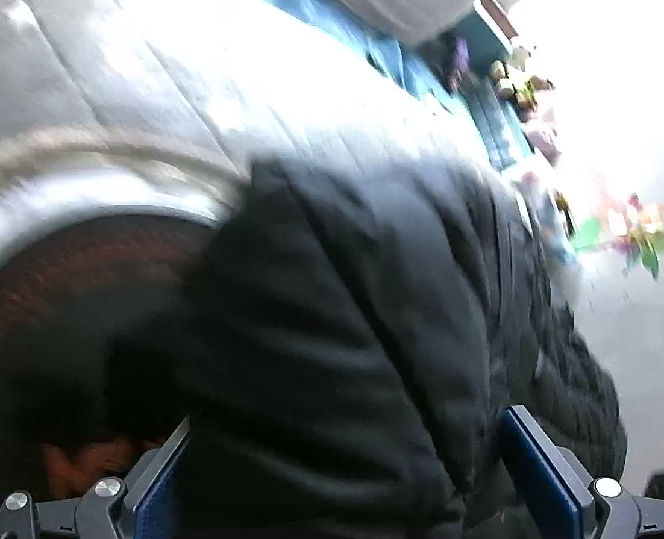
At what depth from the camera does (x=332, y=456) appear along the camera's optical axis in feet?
0.283

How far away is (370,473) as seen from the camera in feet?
0.285

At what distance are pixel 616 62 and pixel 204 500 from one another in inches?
97.12

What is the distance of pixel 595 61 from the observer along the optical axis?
4.998 ft

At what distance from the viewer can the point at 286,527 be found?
83 mm

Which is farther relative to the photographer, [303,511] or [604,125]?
[604,125]

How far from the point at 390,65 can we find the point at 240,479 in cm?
146.2

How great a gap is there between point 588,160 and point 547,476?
6.632 feet

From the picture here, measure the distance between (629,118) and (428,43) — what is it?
3.672ft

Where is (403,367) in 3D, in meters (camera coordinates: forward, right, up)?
(0.098, 0.019, -0.027)

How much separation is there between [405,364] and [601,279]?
1747 mm

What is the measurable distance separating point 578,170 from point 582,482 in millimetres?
2006

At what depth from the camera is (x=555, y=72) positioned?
5.746 feet

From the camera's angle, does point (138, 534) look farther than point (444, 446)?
No

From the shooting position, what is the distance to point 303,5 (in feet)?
3.211

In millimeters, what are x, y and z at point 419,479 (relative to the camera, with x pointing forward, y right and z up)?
(90, 24, -58)

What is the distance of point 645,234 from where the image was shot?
3.654 feet

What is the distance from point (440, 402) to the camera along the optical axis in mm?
98

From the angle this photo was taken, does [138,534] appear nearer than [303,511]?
Yes

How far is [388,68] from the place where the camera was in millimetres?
1238

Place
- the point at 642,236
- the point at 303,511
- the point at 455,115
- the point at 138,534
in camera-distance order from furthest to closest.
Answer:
1. the point at 455,115
2. the point at 642,236
3. the point at 303,511
4. the point at 138,534

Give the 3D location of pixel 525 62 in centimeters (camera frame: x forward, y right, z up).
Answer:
(182.9, 116.7, 132.9)

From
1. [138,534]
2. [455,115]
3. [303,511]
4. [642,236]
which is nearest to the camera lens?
[138,534]
